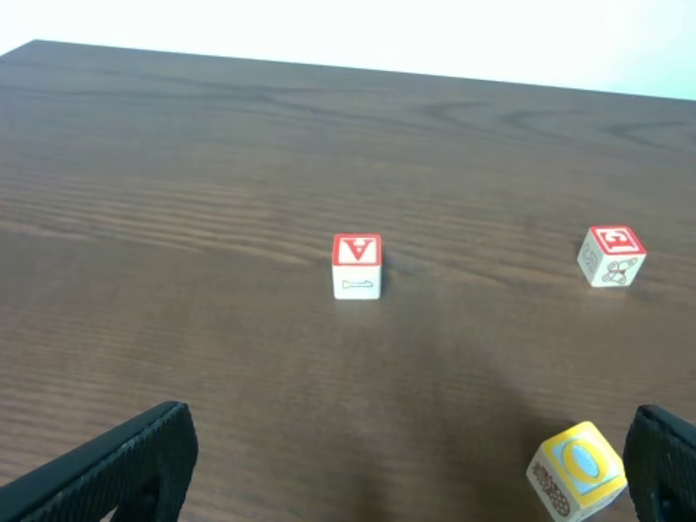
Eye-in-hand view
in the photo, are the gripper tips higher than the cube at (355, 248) No.
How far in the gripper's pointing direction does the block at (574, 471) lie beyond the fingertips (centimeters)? 7.1 cm.
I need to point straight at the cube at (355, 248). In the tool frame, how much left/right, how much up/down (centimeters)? Left: 3.2 cm; down: 5.1 cm.
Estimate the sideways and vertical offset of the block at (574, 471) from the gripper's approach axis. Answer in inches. Right: 2.9 in; down: 3.9 in.
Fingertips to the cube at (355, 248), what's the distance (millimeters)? 209 mm.
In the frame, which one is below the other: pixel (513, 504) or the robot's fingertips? Pixel (513, 504).
